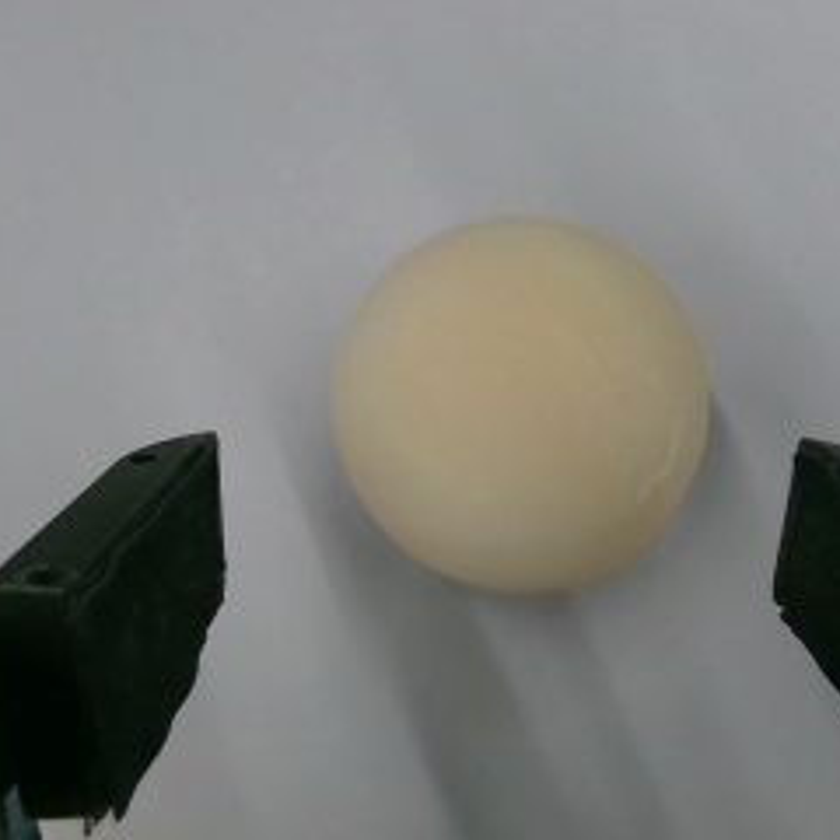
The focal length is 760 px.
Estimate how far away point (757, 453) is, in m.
0.16
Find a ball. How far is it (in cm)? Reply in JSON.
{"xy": [523, 390], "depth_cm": 12.6}
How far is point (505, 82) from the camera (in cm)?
18.0
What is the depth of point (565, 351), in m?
0.13
